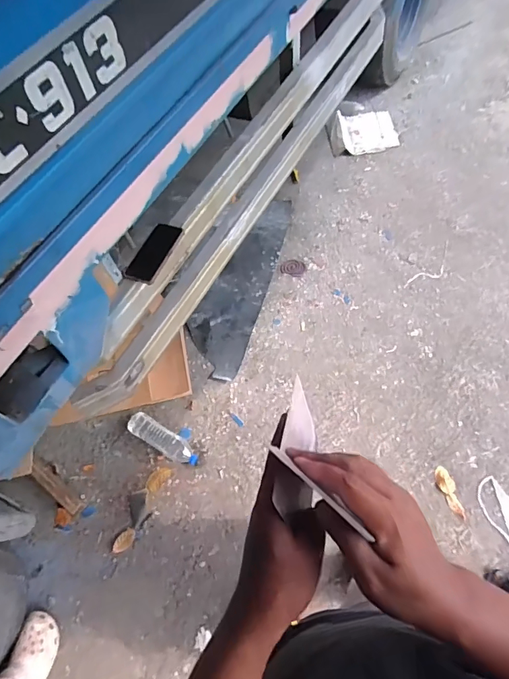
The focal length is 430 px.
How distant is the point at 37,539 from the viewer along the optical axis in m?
1.42

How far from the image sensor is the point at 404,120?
2310 millimetres

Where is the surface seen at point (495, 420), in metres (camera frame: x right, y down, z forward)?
(0.856, 0.288, 1.529)

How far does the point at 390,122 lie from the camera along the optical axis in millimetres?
2299

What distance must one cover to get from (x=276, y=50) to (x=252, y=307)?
0.92 meters

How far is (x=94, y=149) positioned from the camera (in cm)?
71.4

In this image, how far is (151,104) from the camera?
77.6cm

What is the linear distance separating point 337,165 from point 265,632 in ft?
7.19

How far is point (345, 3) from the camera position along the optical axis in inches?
52.93

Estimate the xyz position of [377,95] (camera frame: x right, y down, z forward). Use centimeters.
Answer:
(67.7, -134.6, 237.8)

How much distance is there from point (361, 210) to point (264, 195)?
77.6cm

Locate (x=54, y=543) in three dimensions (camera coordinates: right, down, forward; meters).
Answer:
(-0.657, 0.670, 1.415)

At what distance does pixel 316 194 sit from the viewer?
6.878ft

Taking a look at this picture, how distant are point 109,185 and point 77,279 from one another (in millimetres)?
183

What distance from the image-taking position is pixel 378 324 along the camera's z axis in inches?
67.90

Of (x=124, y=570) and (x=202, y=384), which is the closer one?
(x=124, y=570)

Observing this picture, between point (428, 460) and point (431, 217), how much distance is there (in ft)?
3.62

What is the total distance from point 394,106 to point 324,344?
1.52 m

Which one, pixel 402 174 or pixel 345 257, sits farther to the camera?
pixel 402 174

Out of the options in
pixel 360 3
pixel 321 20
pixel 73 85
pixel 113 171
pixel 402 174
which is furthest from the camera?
pixel 402 174

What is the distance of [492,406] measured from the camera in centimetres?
155.6

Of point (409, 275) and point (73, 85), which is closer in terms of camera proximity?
point (73, 85)

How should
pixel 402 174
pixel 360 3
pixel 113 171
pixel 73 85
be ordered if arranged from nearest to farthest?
pixel 73 85 → pixel 113 171 → pixel 360 3 → pixel 402 174
